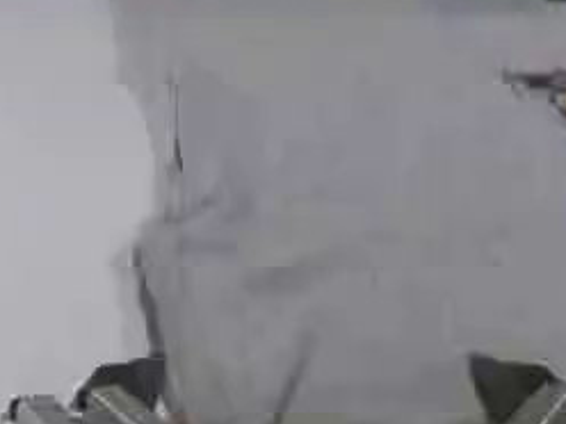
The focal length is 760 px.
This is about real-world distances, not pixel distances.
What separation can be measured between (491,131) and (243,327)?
237 mm

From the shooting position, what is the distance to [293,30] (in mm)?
565

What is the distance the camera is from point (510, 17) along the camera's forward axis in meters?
0.649

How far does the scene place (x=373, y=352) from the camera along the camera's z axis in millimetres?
292

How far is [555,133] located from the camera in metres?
0.465

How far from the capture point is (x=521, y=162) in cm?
43.0

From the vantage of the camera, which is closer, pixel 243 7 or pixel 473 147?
pixel 473 147

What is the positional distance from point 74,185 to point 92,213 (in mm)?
25

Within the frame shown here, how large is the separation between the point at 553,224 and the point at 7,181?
0.271 metres

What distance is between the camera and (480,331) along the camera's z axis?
30.8 cm

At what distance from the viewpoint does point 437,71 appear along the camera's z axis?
20.87 inches

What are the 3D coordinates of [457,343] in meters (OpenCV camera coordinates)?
(0.069, 0.051, 0.300)

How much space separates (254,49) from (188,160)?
161mm

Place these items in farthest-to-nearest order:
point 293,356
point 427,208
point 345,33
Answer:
point 345,33
point 427,208
point 293,356

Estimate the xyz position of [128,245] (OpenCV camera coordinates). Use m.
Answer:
(-0.068, 0.014, 0.332)

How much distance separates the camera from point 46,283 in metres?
0.305

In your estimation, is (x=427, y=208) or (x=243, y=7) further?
(x=243, y=7)
